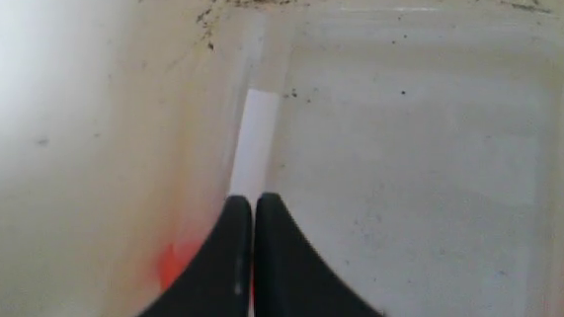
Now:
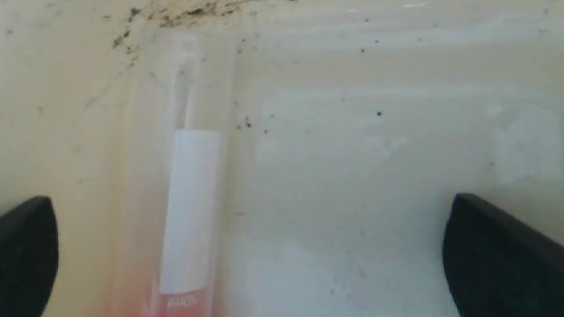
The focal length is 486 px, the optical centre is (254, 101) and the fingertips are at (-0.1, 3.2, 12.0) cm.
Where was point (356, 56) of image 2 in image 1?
[387, 47]
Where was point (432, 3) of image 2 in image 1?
[452, 9]
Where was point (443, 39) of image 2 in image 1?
[458, 38]
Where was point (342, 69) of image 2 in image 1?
[375, 55]
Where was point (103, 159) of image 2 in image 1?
[176, 112]
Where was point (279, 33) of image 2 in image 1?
[325, 22]
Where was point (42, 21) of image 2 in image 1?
out of view
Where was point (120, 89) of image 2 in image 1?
[192, 56]
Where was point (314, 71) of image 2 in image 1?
[352, 55]
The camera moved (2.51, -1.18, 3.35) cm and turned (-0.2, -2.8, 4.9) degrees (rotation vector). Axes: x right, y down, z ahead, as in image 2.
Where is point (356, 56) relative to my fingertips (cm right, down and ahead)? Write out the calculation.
Match in image 1: (387, 47)
Lens distortion: small
Without the rotation = (387, 47) rotated by (0.2, 2.8, -4.9) degrees = (408, 32)
Parallax in x = 408 - 356 = 52 px
Pixels from centre = 408 - 254 = 154 px
Depth = (focal length * move right - pixels from centre * move ahead) / parallax = (486 * 2.51 - 154 * 3.35) / 52 = (1219.86 - 515.9) / 52 = 703.96 / 52 = 13.5 cm
Right of the camera = (x - centre x) * depth / focal length = (356 - 254) * 13.5 / 486 = 2.8 cm
Down from the camera = (y - centre y) * depth / focal length = (56 - 101) * 13.5 / 486 = -1.2 cm
From the fingertips = (right, down, depth) - fingertips = (2.8, -1.2, 13.5) - (-0.1, 3.2, 12.0) = (2.9, -4.4, 1.5) cm
Is that point where the fingertips would close? no
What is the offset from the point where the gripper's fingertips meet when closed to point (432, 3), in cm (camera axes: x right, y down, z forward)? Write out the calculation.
Match in image 1: (452, 9)
Lens distortion: small
Without the rotation = (452, 9) rotated by (0.2, 2.8, -4.9) degrees = (471, -13)
Parallax in x = 471 - 432 = 39 px
Pixels from centre = 471 - 254 = 217 px
Depth = (focal length * move right - pixels from centre * move ahead) / parallax = (486 * 2.51 - 217 * 3.35) / 39 = (1219.86 - 726.95) / 39 = 492.91 / 39 = 12.6 cm
Right of the camera = (x - centre x) * depth / focal length = (432 - 254) * 12.6 / 486 = 4.6 cm
Down from the camera = (y - centre y) * depth / focal length = (3 - 101) * 12.6 / 486 = -2.5 cm
From the fingertips = (right, down, depth) - fingertips = (4.6, -2.5, 12.6) - (-0.1, 3.2, 12.0) = (4.7, -5.7, 0.6) cm
Is that point where the fingertips would close? no
